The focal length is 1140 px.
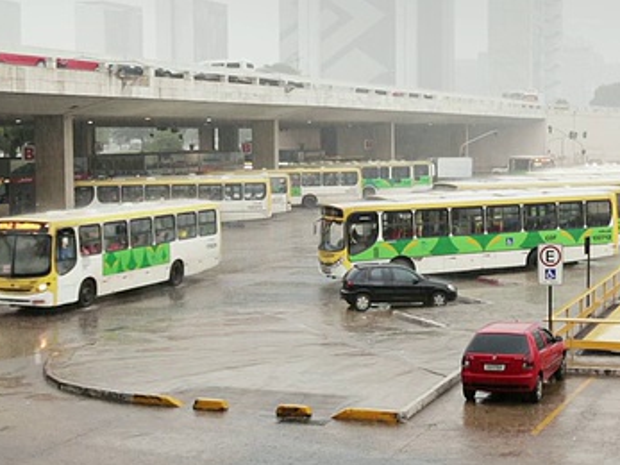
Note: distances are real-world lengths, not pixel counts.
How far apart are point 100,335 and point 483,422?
42.1ft

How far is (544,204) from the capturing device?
3917cm

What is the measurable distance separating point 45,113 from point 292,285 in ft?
83.3

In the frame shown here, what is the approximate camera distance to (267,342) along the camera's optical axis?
2699cm

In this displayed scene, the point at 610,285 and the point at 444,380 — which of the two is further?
the point at 610,285

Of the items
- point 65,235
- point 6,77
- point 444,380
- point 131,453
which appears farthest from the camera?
point 6,77

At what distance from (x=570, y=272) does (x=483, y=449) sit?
73.8 feet

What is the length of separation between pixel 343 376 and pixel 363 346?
351 centimetres

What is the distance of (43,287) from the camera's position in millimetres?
31567

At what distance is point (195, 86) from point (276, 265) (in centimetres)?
2285

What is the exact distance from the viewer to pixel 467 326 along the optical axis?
93.5 ft

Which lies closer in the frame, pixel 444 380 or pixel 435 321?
pixel 444 380

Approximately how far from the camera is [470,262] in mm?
37748

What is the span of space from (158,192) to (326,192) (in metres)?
19.8

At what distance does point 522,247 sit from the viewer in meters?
38.7

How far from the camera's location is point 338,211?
1399 inches

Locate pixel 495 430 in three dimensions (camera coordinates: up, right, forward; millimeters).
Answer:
(-3192, 2998, 18265)

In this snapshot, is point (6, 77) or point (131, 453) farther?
point (6, 77)

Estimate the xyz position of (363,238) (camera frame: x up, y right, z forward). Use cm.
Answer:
(-20, 169, 3584)

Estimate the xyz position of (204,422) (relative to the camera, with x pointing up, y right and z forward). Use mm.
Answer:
(-3192, -1758, 19379)

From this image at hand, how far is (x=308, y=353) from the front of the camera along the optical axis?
25467mm

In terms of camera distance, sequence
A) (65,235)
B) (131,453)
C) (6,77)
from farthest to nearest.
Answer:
(6,77)
(65,235)
(131,453)

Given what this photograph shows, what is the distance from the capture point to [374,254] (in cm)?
3610
